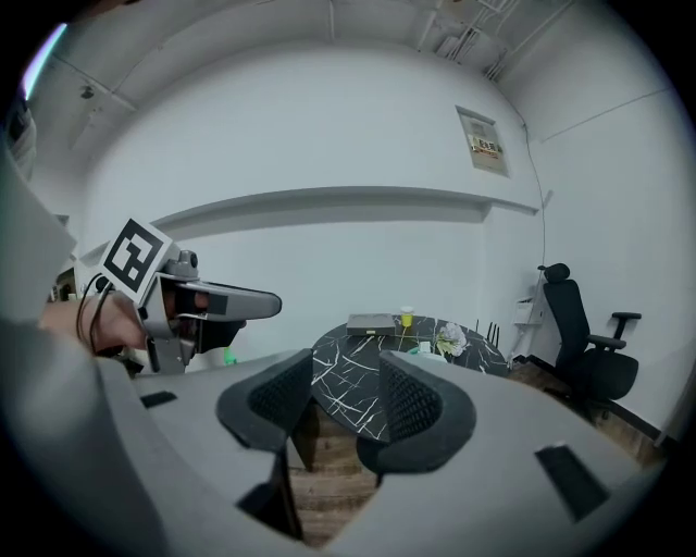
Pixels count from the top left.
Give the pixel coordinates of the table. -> 348,381
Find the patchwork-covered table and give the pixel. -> No patchwork-covered table in view, so I can't say.
